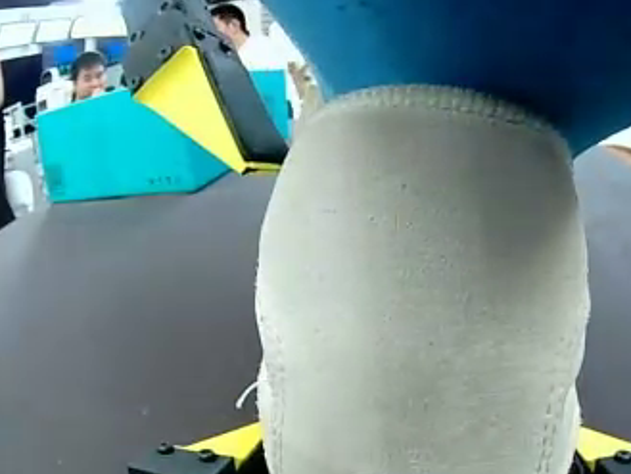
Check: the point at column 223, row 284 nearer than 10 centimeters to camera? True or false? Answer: false
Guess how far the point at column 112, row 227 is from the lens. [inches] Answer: 16 inches
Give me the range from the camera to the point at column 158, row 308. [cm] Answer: 25 centimeters
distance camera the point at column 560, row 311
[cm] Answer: 5 centimeters
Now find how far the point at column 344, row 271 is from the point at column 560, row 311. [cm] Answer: 3 centimeters
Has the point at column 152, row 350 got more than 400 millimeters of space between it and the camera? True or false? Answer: false
